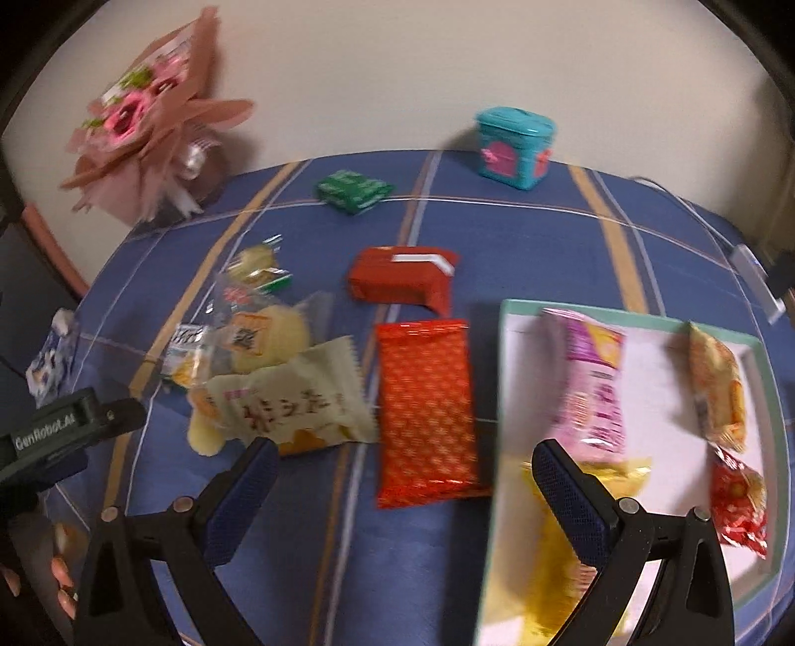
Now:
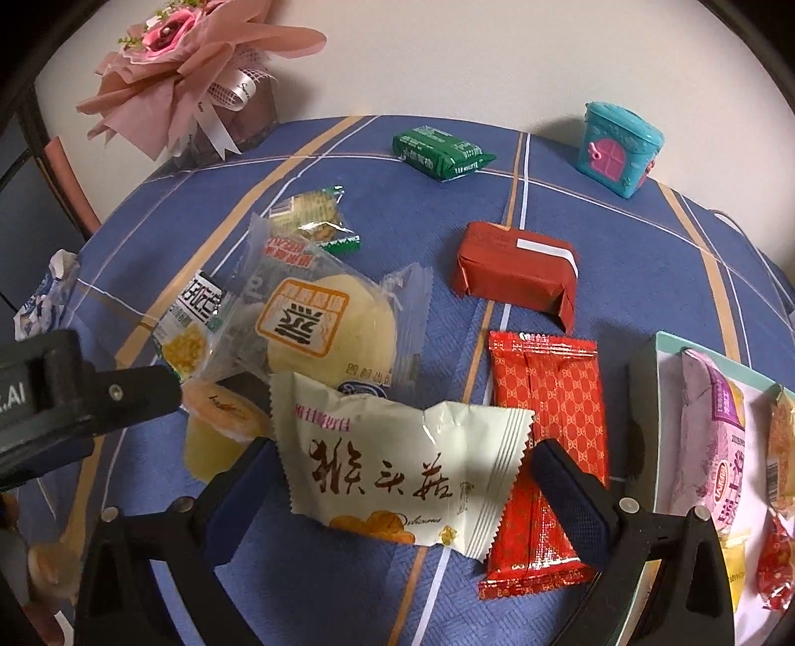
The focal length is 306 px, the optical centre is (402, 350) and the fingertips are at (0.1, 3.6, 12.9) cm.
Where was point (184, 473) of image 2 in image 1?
[190, 453]
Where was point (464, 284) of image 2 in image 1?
[360, 296]
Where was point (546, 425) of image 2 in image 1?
[415, 383]
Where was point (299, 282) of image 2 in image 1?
[244, 314]
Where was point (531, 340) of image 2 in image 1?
[409, 326]
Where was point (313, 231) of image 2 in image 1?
[257, 276]
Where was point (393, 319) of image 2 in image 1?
[304, 328]
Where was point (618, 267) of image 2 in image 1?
[499, 254]
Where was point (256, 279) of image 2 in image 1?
[222, 314]
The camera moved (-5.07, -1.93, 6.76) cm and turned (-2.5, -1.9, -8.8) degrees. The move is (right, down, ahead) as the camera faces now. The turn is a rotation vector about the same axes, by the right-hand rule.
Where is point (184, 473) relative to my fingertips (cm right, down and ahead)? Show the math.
Match in image 1: (190, 453)
Lens distortion: too large to triangulate
Depth ≈ 12.2 cm
Right of the camera ≈ -11.6 cm
Down from the camera ≈ 6.6 cm
From the fingertips = (right, down, depth) - fingertips = (-11.6, 6.6, 12.2) - (0.1, 3.6, 12.9) = (-11.7, 3.0, -0.7) cm
Between the fingers? no
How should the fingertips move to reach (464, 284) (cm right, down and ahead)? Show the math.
Match in image 1: (360, 296)
Lens distortion: small
Corrected for the turn = (360, 296) rotated by (2.5, 1.9, 8.8) degrees = (380, 277)
Disparity in x = 380 - 464 = -84 px
Pixels from centre = 380 - 402 = -22 px
Depth = (focal length · move right - pixels from centre · move ahead) / disparity = (306 · (-5.07) - (-22) · 6.76) / (-84) = (-1551.42 - (-148.72)) / (-84) = -1402.7 / (-84) = 16.7 cm
Right of the camera ≈ 3.5 cm
Down from the camera ≈ -3.7 cm
From the fingertips = (right, down, depth) - fingertips = (3.5, -3.7, 16.7) - (0.1, 3.6, 12.9) = (3.4, -7.3, 3.8) cm
Between the fingers? no
